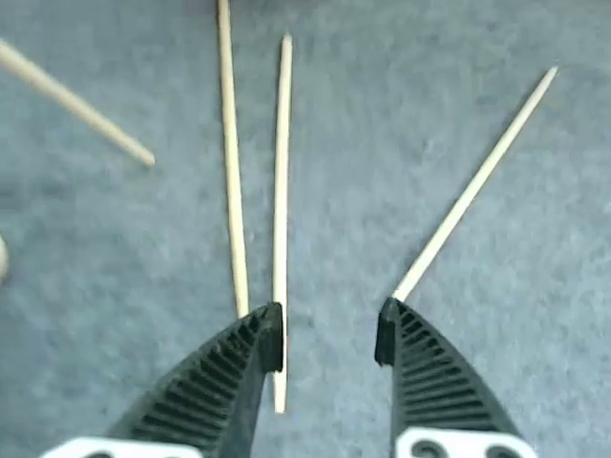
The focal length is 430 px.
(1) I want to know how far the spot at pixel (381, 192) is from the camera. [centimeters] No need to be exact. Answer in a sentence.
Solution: The spot at pixel (381, 192) is at a depth of 21 centimeters.
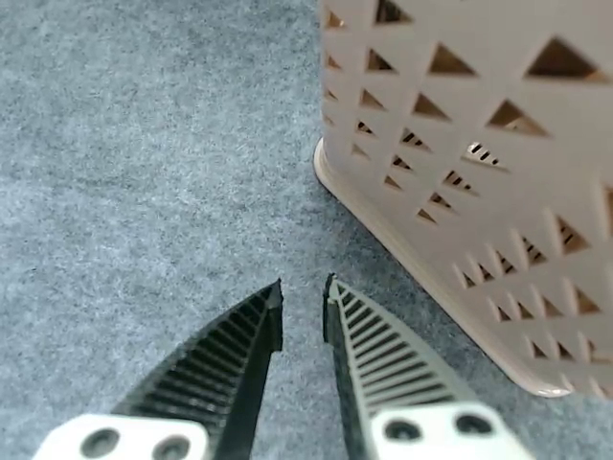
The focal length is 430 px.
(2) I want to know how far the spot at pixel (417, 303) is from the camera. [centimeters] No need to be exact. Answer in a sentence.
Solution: The spot at pixel (417, 303) is at a depth of 18 centimeters.
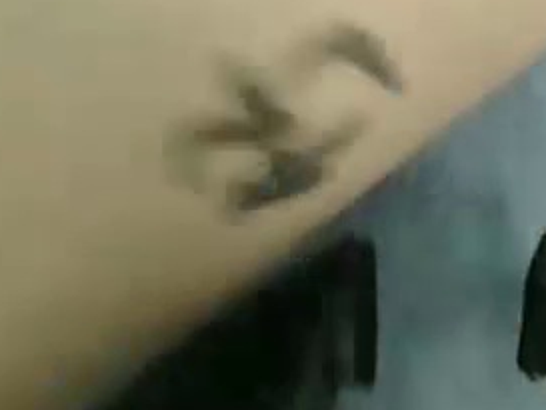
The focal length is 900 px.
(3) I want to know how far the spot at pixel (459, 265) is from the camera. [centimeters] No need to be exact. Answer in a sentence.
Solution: The spot at pixel (459, 265) is at a depth of 14 centimeters.
